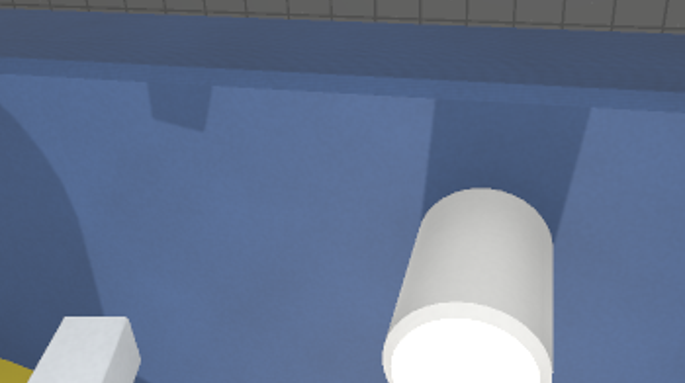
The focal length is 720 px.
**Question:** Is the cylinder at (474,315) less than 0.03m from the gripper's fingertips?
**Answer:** yep

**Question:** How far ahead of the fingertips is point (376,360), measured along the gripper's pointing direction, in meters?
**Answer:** 0.02m from the fingertips.

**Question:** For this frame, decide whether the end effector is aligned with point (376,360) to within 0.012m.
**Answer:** nope

